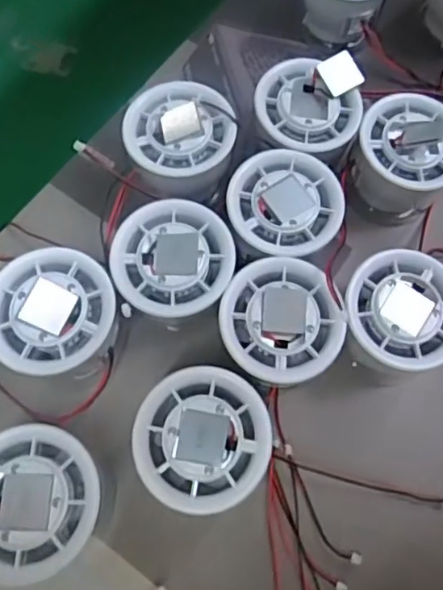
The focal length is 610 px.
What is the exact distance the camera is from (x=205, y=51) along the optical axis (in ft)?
1.280

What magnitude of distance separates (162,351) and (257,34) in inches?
8.63

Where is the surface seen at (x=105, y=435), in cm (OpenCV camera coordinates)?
(-5.8, 6.9, 32.0)

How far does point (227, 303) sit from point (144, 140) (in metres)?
0.097

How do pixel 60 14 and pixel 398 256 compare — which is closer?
pixel 398 256

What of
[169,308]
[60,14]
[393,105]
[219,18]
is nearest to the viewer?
[169,308]

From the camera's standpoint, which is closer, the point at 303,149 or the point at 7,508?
the point at 7,508

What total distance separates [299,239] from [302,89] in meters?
0.089

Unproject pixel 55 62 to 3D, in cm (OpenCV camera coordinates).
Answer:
(-11.2, -15.7, 39.9)

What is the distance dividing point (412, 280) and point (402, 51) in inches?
7.71

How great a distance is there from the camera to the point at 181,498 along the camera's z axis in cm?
26.4

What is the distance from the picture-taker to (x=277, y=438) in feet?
1.027

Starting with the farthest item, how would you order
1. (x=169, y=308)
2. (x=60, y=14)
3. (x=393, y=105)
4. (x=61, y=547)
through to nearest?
(x=60, y=14) → (x=393, y=105) → (x=169, y=308) → (x=61, y=547)

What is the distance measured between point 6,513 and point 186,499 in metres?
0.071

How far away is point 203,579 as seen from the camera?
11.94 inches

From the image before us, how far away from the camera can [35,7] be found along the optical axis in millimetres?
456

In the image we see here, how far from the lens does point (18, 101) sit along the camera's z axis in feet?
1.684

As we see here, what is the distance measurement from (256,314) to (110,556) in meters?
0.133

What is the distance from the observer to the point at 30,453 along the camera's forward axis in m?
0.268

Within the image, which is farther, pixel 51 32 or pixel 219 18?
pixel 51 32

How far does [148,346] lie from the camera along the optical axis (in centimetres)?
32.8

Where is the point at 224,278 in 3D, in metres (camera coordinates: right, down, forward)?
(0.002, -0.009, 0.287)

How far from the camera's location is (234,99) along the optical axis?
38.1 centimetres
